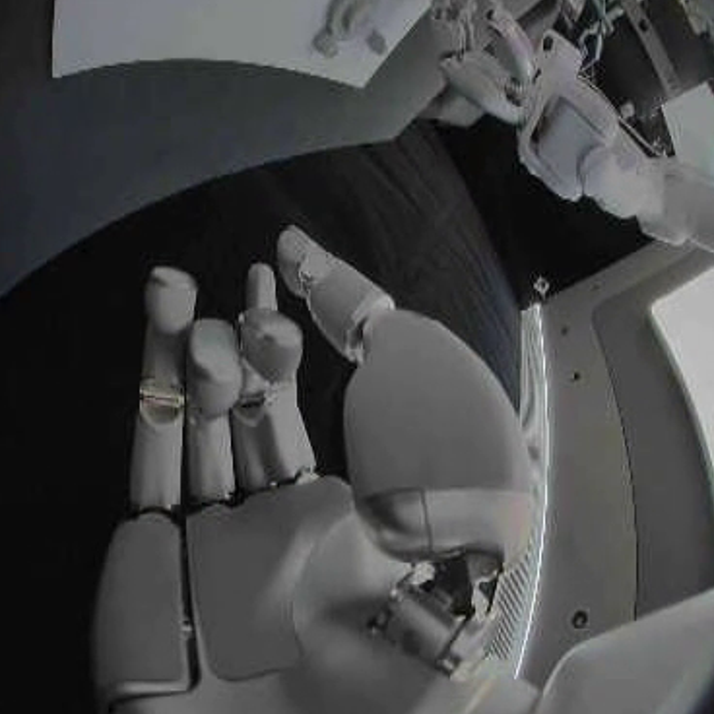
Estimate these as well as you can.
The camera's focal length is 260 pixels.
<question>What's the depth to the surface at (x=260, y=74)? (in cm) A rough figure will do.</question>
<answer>18</answer>
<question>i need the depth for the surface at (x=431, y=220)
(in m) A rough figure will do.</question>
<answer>1.78</answer>
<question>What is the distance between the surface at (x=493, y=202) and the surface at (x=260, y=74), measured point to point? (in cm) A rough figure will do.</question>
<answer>328</answer>
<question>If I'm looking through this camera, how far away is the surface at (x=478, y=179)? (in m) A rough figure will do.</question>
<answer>2.57</answer>
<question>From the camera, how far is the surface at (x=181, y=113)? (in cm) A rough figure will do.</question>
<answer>15</answer>
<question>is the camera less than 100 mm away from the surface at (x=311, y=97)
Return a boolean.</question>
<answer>false</answer>
